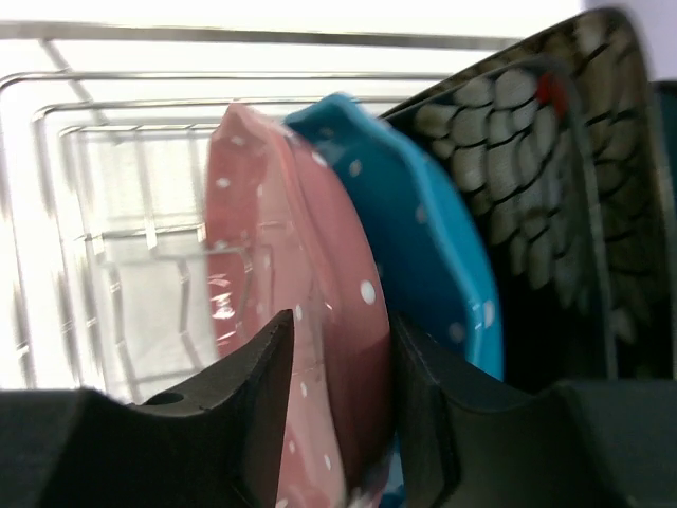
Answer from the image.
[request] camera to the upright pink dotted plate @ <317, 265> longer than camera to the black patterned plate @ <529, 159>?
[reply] Nope.
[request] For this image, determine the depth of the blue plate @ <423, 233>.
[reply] Close to 12.5 centimeters.
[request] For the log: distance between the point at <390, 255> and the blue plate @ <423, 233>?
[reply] That's roughly 1.8 centimeters.
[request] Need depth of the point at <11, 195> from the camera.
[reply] The depth is 24.9 centimeters.
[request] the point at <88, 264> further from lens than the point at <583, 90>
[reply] Yep.
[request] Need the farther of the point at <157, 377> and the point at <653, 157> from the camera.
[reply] The point at <157, 377>, it's more distant.
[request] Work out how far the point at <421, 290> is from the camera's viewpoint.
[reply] I'd say 12.9 centimeters.
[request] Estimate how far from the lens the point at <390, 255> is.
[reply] 14.0 centimeters from the camera.
